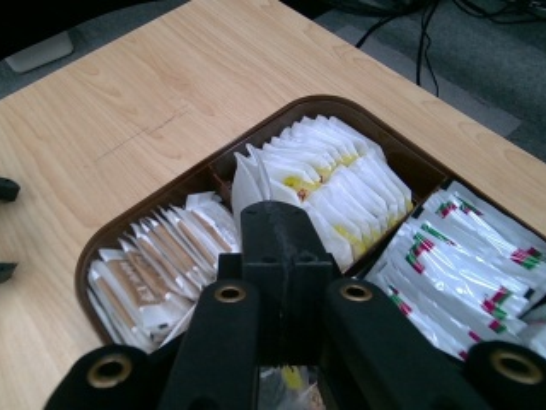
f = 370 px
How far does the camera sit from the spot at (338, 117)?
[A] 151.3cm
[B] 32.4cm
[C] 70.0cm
B
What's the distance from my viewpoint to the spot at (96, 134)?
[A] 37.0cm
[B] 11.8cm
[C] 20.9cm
A
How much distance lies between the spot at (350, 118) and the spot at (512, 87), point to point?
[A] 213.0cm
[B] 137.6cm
B
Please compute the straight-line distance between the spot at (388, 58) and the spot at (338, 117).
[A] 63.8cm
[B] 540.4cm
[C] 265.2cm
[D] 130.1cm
D
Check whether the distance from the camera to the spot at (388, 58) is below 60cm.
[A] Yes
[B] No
B
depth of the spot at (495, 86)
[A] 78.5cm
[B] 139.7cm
B
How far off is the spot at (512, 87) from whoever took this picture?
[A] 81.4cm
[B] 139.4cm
B
